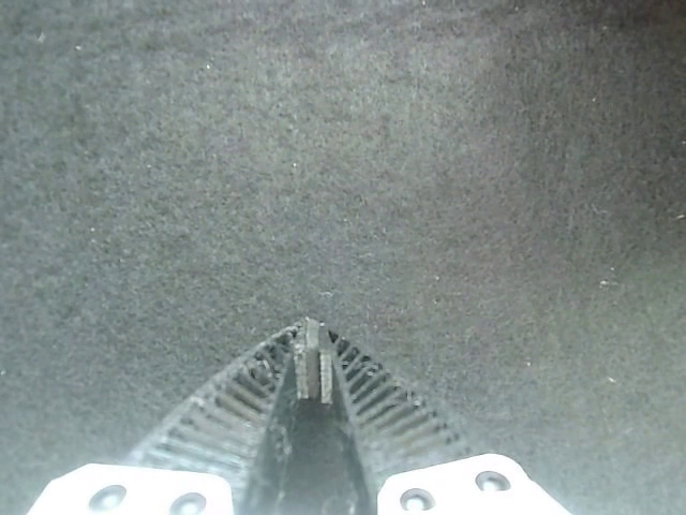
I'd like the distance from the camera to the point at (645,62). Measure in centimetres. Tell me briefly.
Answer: Somewhere near 14.3 centimetres.
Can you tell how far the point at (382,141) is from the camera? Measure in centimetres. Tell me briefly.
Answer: About 13.9 centimetres from the camera.
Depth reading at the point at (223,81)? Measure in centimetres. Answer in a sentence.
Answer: It's roughly 14.1 centimetres from the lens.
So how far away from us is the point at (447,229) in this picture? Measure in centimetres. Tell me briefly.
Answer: Looks like 13.7 centimetres.
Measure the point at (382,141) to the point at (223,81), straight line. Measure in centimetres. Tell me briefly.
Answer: Straight line: 4.9 centimetres.
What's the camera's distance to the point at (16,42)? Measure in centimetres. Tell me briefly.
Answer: 14.2 centimetres, roughly.
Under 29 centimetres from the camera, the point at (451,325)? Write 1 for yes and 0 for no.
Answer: 1
